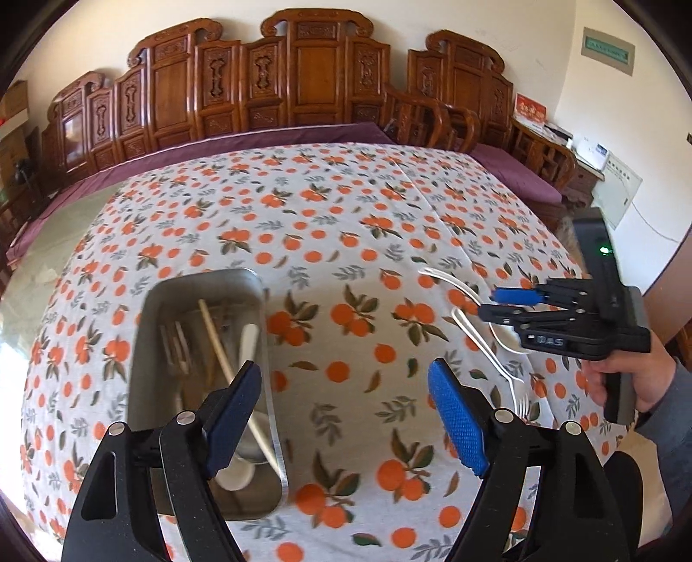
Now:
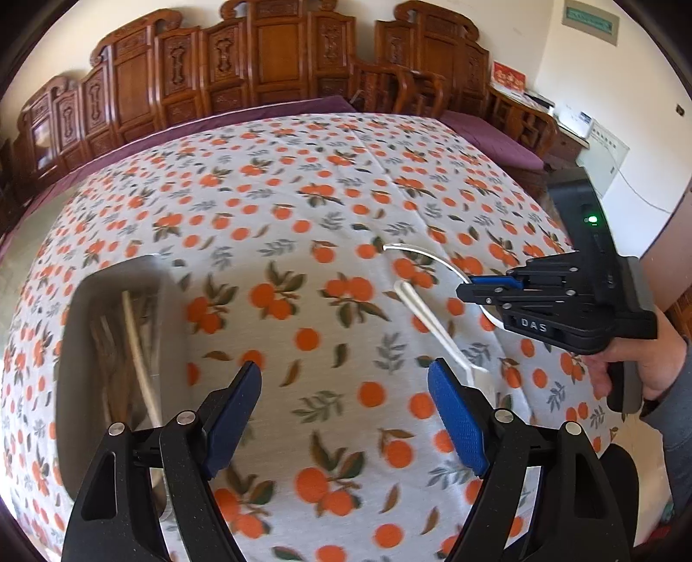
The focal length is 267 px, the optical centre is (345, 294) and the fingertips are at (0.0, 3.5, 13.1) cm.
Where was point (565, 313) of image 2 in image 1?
[576, 328]
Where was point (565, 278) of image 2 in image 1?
[576, 299]
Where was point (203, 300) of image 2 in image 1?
[285, 315]
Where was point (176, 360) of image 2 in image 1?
[264, 368]
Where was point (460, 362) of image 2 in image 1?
[504, 376]
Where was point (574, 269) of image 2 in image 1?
[583, 293]
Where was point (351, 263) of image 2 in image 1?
[414, 291]
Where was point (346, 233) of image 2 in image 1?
[407, 264]
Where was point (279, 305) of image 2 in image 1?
[358, 324]
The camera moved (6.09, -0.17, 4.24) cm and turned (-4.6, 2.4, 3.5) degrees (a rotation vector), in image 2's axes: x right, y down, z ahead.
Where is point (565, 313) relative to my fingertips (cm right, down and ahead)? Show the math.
Same point in image 1: (576, 328)
Lens distortion: too large to triangulate
Estimated depth ≈ 12.5 cm
Right of the camera ≈ 13.8 cm
Down from the camera ≈ 1.2 cm
Offset = (right, down, depth) − fingertips = (13.8, 1.2, 12.5) − (0.0, 3.5, 13.1) = (13.8, -2.3, -0.6) cm
Would the fingertips close on that exact spot? no
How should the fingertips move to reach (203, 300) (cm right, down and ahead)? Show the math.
Same point in image 1: (285, 315)
Lens distortion: too large to triangulate
Estimated depth ≈ 22.5 cm
Right of the camera ≈ -13.4 cm
Down from the camera ≈ 0.6 cm
Offset = (right, down, depth) − fingertips = (-13.4, 0.6, 22.5) − (0.0, 3.5, 13.1) = (-13.4, -2.9, 9.4) cm
Would the fingertips close on that exact spot? no
